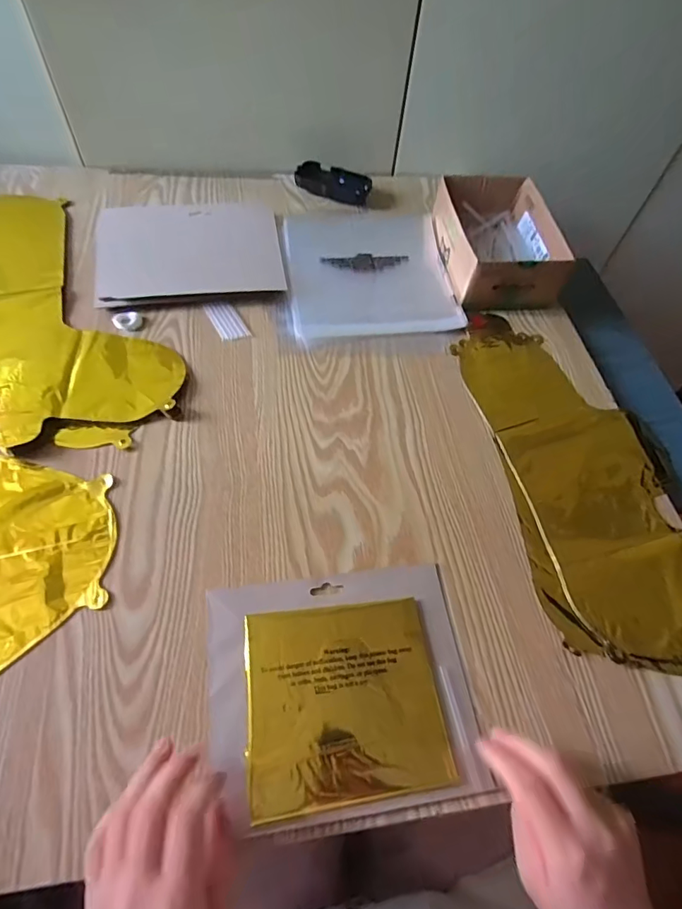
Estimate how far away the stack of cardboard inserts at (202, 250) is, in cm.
60.0
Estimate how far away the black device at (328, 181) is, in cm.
69.2
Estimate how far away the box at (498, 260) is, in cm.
62.5
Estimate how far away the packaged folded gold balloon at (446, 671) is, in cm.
35.8
